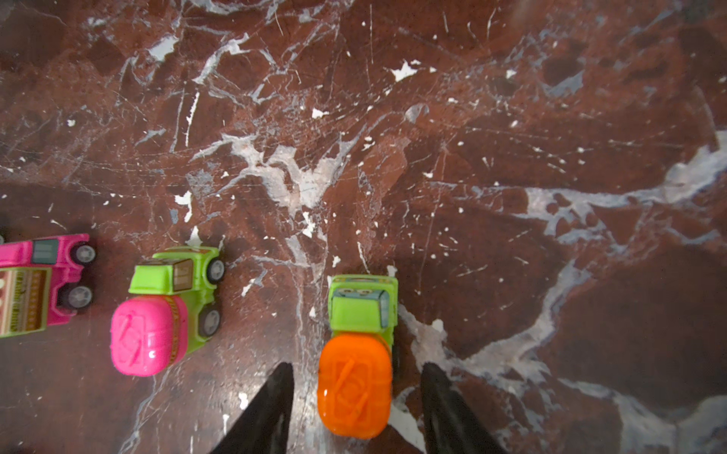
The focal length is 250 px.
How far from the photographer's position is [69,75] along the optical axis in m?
0.179

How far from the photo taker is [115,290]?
148mm

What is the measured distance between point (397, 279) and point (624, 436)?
101 millimetres

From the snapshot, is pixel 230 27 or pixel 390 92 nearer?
pixel 390 92

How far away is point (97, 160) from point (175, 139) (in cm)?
5.6

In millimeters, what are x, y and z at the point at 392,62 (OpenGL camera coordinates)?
(21, 84, -138)

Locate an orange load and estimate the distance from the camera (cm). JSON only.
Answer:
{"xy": [356, 345], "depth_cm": 8.7}

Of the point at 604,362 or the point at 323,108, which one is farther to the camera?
the point at 323,108

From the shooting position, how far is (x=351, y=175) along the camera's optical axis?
133 mm

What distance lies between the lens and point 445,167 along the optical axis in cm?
12.5

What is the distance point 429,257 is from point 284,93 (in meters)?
0.116

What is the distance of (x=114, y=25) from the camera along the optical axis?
7.02 inches

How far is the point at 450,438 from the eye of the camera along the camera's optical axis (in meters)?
0.068

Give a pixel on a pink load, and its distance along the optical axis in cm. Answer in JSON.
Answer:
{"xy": [165, 310], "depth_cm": 10.8}

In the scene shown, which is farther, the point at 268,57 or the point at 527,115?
the point at 268,57

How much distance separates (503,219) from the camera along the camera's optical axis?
117 mm

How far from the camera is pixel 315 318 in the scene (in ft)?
0.411

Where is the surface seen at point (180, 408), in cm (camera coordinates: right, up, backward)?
(-8.7, -8.5, -13.0)

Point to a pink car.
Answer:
(36, 283)

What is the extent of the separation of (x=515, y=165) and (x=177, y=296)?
0.541 feet
